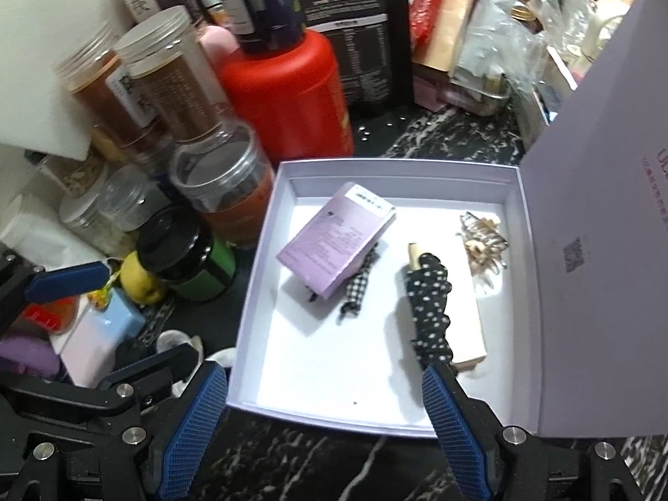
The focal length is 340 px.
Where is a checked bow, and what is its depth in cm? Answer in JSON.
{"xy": [359, 284], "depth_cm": 27.9}
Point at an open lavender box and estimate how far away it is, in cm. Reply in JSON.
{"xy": [332, 356], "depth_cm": 27.9}
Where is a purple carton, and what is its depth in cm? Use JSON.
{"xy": [337, 245], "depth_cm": 25.5}
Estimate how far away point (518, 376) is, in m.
0.230
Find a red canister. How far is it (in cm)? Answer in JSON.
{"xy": [287, 85], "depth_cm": 23.4}
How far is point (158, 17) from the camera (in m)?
0.172
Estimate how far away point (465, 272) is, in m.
0.245
